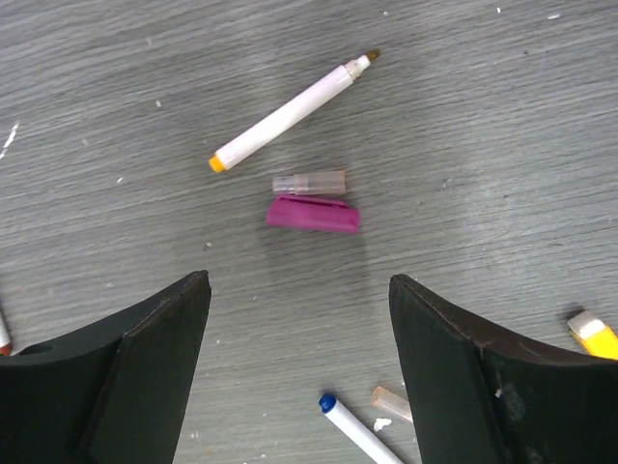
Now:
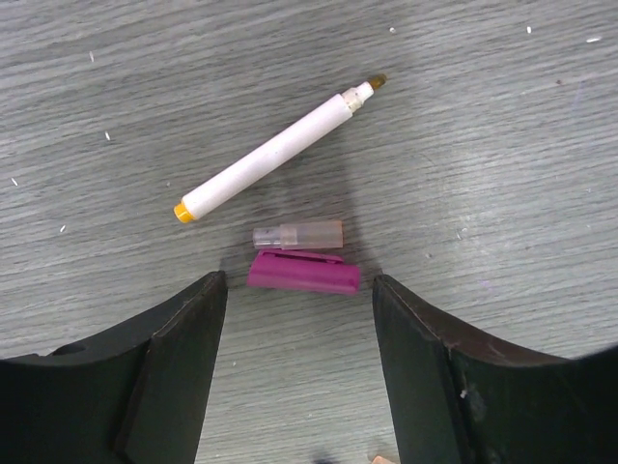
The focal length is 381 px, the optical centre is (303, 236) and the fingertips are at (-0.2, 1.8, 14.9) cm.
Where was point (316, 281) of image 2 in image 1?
[323, 223]
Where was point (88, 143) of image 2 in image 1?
[143, 109]
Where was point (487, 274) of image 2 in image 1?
[470, 219]
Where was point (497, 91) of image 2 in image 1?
[474, 61]
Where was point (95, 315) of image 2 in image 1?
[141, 254]
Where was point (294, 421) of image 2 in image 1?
[305, 352]
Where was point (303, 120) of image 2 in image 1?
[312, 87]
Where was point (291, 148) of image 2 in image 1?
[302, 110]
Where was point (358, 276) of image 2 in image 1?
[359, 220]
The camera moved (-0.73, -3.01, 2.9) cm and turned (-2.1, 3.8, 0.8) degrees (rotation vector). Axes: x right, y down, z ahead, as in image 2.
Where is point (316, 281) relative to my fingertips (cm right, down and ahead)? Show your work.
In image 1: (323, 223)
Lens distortion: small
Without the rotation = (323, 223) rotated by (2.1, -3.8, -0.8) degrees = (297, 209)
Disparity in y = 209 − 281 = -72 px
Pixels from centre = 209 − 236 = -27 px
Depth = (focal length × move down − pixels from centre × move ahead) / disparity = (381 × (-3.01) − (-27) × 2.9) / (-72) = (-1146.81 − (-78.3)) / (-72) = -1068.51 / (-72) = 14.8 cm
Right of the camera = (x − centre x) × depth / focal length = (316 − 303) × 14.8 / 381 = 0.5 cm
Down from the camera = (y − centre y) × depth / focal length = (281 − 236) × 14.8 / 381 = 1.7 cm
From the fingertips = (right, down, depth) − fingertips = (0.5, 1.7, 14.8) − (-0.2, 1.8, 14.9) = (0.7, -0.1, -0.1) cm
Is that point where the fingertips would close? yes
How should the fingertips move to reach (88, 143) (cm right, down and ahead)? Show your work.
In image 1: (143, 109)
Lens distortion: small
Without the rotation = (143, 109) rotated by (2.1, -3.8, -0.8) degrees = (108, 92)
Disparity in y = 92 − 143 = -51 px
Pixels from centre = 92 − 236 = -144 px
Depth = (focal length × move down − pixels from centre × move ahead) / disparity = (381 × (-3.01) − (-144) × 2.9) / (-51) = (-1146.81 − (-417.6)) / (-51) = -729.21 / (-51) = 14.3 cm
Right of the camera = (x − centre x) × depth / focal length = (88 − 303) × 14.3 / 381 = -8.1 cm
Down from the camera = (y − centre y) × depth / focal length = (143 − 236) × 14.3 / 381 = -3.5 cm
From the fingertips = (right, down, depth) − fingertips = (-8.1, -3.5, 14.3) − (-0.2, 1.8, 14.9) = (-7.9, -5.3, -0.6) cm
Is that point where the fingertips would close? no
